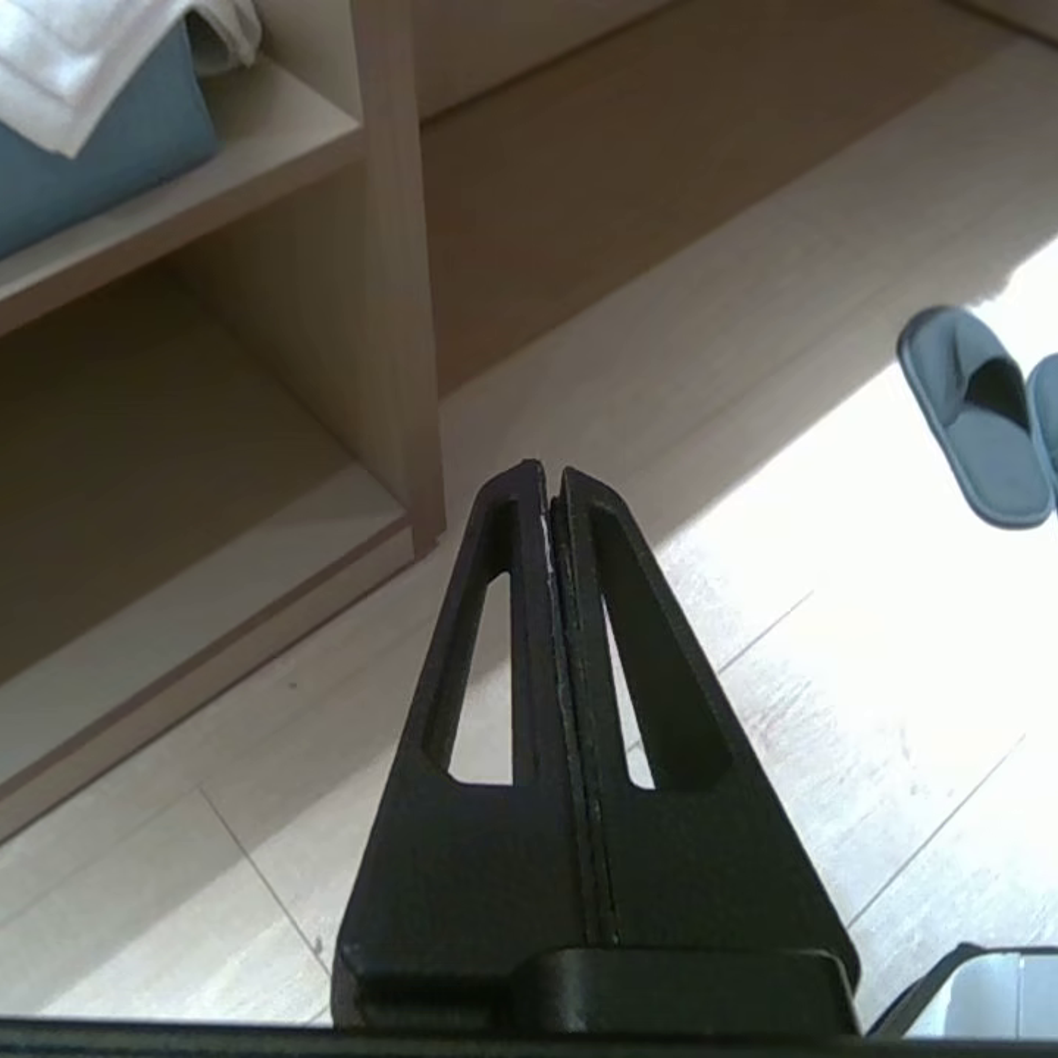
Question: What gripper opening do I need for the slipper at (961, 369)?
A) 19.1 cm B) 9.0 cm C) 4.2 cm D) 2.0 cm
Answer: B) 9.0 cm

